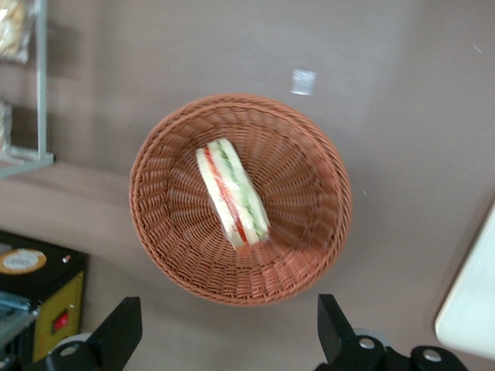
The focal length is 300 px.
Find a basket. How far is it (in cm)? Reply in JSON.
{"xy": [309, 256], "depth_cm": 42.5}
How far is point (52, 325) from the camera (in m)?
0.434
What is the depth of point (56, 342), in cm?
45.9
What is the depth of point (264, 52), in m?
0.395
